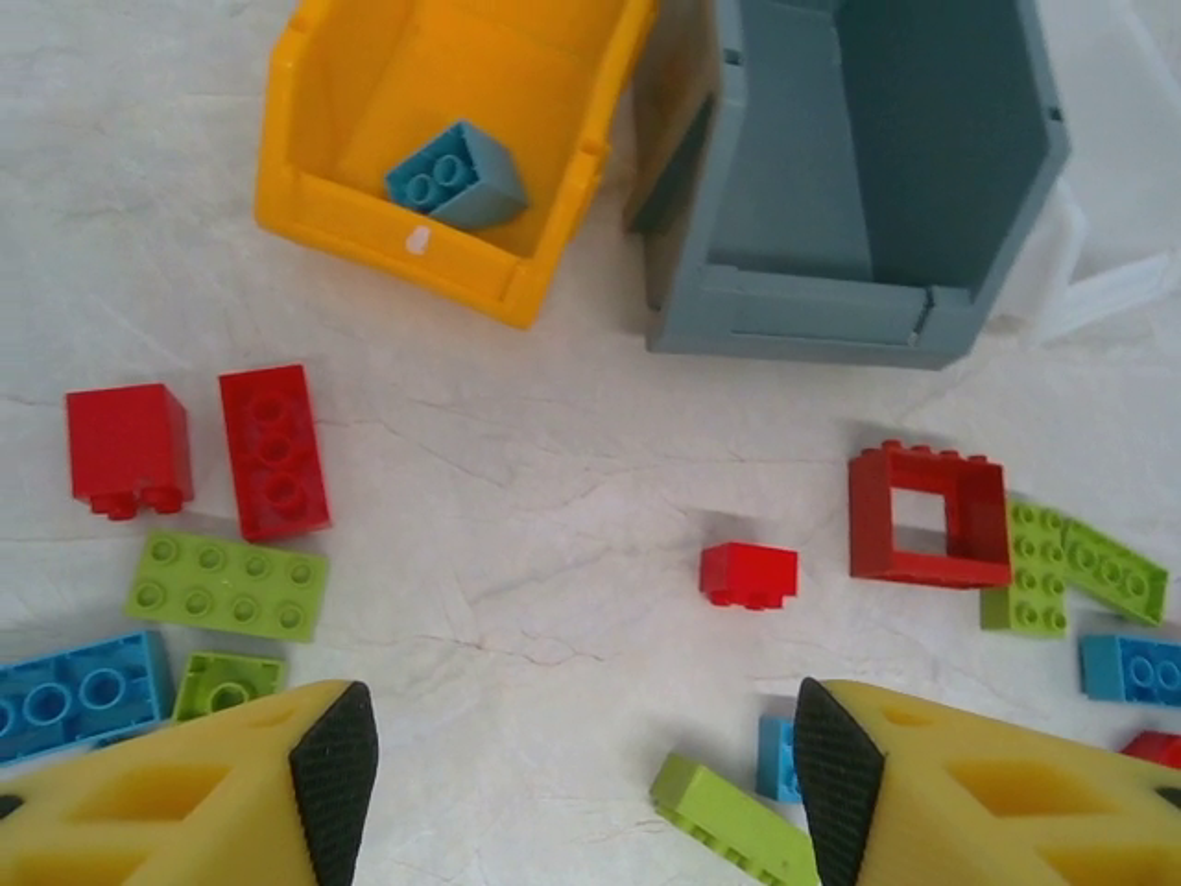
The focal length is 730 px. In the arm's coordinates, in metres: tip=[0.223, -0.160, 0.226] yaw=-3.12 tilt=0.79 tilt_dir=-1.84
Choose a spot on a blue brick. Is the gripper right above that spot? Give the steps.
Blue brick: pixel (96, 693)
Going straight down, the gripper lands at: (433, 683)
Error right in the picture ≈ -0.113 m
Error up in the picture ≈ -0.003 m
Picture right, in the arm's axes = (cos(yaw), sin(yaw)) = (cos(-3.12), sin(-3.12)) = (-1.000, -0.022)
Picture up, in the arm's axes = (-sin(yaw), cos(yaw)) = (0.022, -1.000)
Move = error right × picture right + error up × picture up = -0.113 × (-1.000, -0.022) + (-0.003) × (0.022, -1.000) = (0.113, 0.005) m
New position = tip + move = (0.223, -0.160) + (0.113, 0.005) = (0.336, -0.155) m
Length of the move = √(0.113² + 0.005²) = 0.113 m
Lined up (within 0.02 m)? 0.113 ≥ 0.02, so no
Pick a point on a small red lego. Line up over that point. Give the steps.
Small red lego: pixel (751, 576)
Going straight down, the gripper lands at: (433, 683)
Error right in the picture ≈ 0.123 m
Error up in the picture ≈ 0.041 m
Picture right, in the arm's axes = (cos(yaw), sin(yaw)) = (cos(-3.12), sin(-3.12)) = (-1.000, -0.022)
Picture up, in the arm's axes = (-sin(yaw), cos(yaw)) = (0.022, -1.000)
Move = error right × picture right + error up × picture up = 0.123 × (-1.000, -0.022) + 0.041 × (0.022, -1.000) = (-0.122, -0.044) m
New position = tip + move = (0.223, -0.160) + (-0.122, -0.044) = (0.101, -0.204) m
Length of the move = √((-0.122)² + (-0.044)²) = 0.130 m
Lined up already (within 0.02 m)? 0.130 ≥ 0.02, so no
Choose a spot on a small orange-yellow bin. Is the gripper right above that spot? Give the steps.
Small orange-yellow bin: pixel (371, 74)
Going straight down, the gripper lands at: (433, 683)
Error right in the picture ≈ -0.045 m
Error up in the picture ≈ 0.267 m
Picture right, in the arm's axes = (cos(yaw), sin(yaw)) = (cos(-3.12), sin(-3.12)) = (-1.000, -0.022)
Picture up, in the arm's axes = (-sin(yaw), cos(yaw)) = (0.022, -1.000)
Move = error right × picture right + error up × picture up = -0.045 × (-1.000, -0.022) + 0.267 × (0.022, -1.000) = (0.051, -0.266) m
New position = tip + move = (0.223, -0.160) + (0.051, -0.266) = (0.274, -0.426) m
Length of the move = √(0.051² + (-0.266)²) = 0.271 m
Lined up (within 0.02 m)? 0.271 ≥ 0.02, so no
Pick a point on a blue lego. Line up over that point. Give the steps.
Blue lego: pixel (462, 179)
Going straight down, the gripper lands at: (433, 683)
Error right in the picture ≈ -0.003 m
Error up in the picture ≈ 0.205 m
Picture right, in the arm's axes = (cos(yaw), sin(yaw)) = (cos(-3.12), sin(-3.12)) = (-1.000, -0.022)
Picture up, in the arm's axes = (-sin(yaw), cos(yaw)) = (0.022, -1.000)
Move = error right × picture right + error up × picture up = -0.003 × (-1.000, -0.022) + 0.205 × (0.022, -1.000) = (0.008, -0.205) m
New position = tip + move = (0.223, -0.160) + (0.008, -0.205) = (0.231, -0.365) m
Length of the move = √(0.008² + (-0.205)²) = 0.205 m
Lined up already (within 0.02 m)? 0.205 ≥ 0.02, so no
